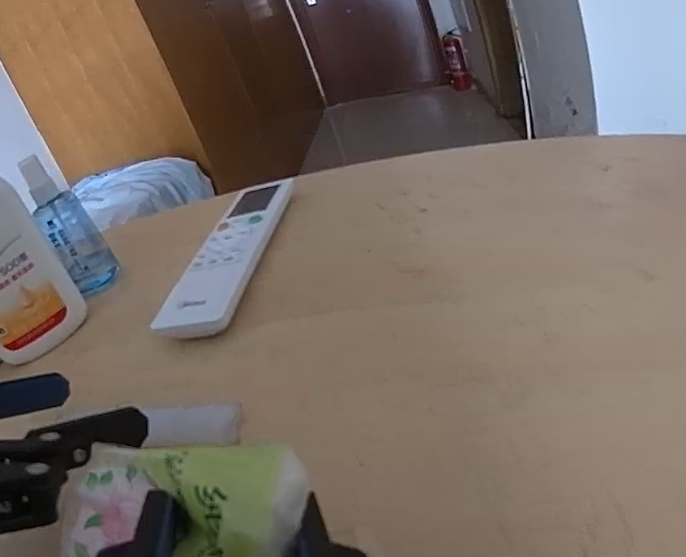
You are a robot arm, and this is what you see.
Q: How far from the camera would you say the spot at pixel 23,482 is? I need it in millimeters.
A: 113 millimeters
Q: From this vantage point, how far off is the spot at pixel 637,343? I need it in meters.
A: 0.201 meters
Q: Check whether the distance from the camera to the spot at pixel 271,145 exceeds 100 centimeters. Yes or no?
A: yes
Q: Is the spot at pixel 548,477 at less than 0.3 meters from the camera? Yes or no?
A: yes
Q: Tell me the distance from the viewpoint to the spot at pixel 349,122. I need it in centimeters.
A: 338.2 centimeters
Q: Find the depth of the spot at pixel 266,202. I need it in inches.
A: 14.9 inches
